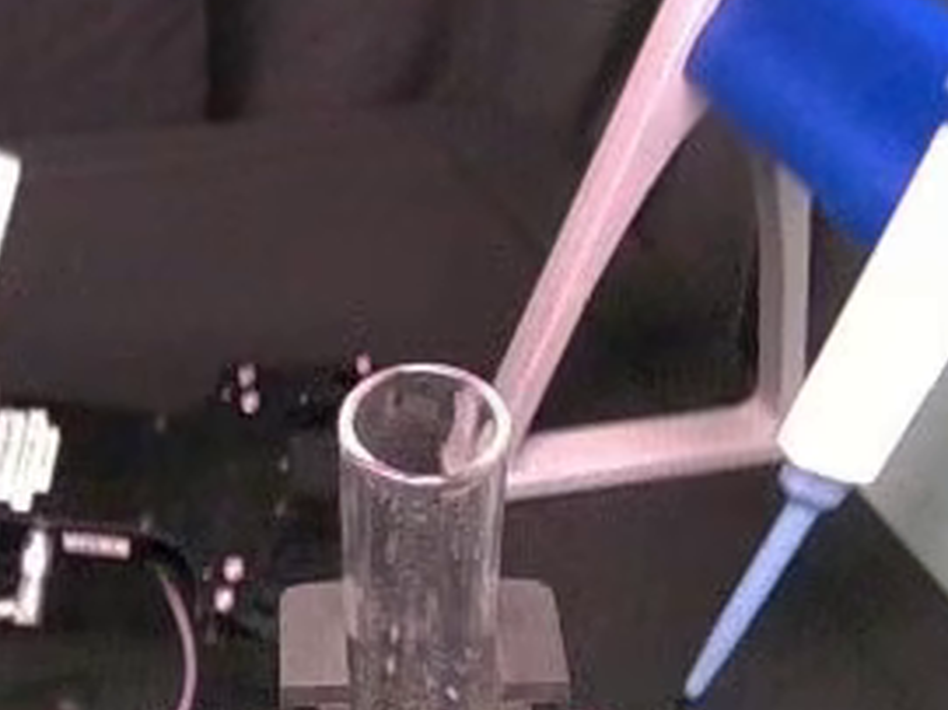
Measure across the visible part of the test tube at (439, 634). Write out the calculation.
Actual span ≈ 1.5 cm
Opposite edges: (348, 634), (494, 634)
Span in the image = 494 − 348 = 146 px
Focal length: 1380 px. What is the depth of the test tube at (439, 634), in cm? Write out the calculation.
Depth = focal length × actual span / span in the image = 1380 × 1.5 / 146 = 14.2 cm
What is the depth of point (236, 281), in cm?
74.3
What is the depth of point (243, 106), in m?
0.894
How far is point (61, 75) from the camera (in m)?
0.837
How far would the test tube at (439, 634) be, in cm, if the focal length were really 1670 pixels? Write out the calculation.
Depth = focal length × actual span / span in the image = 1670 × 1.5 / 146 = 17.2 cm
